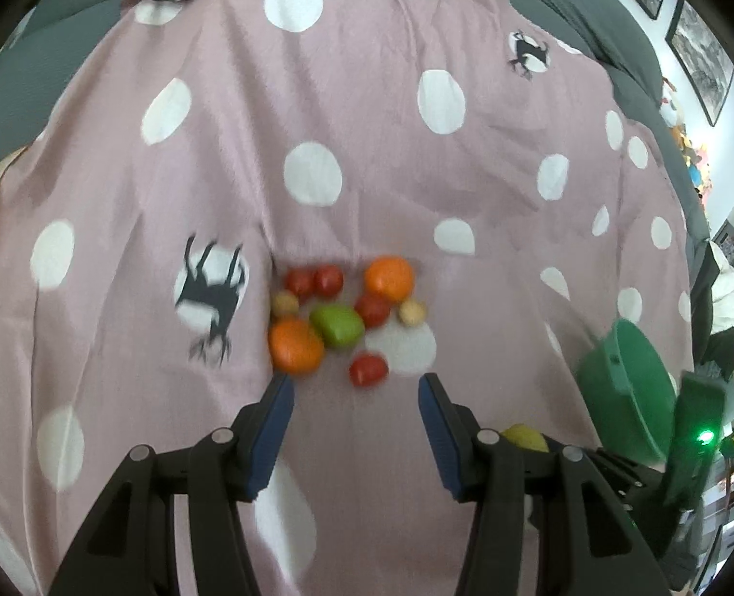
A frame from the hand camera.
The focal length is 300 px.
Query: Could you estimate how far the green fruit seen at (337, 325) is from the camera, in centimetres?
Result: 21.5 cm
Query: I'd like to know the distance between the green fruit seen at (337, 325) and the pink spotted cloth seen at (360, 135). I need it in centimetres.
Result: 20.0 cm
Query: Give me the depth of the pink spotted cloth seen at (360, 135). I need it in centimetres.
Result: 27.6 cm
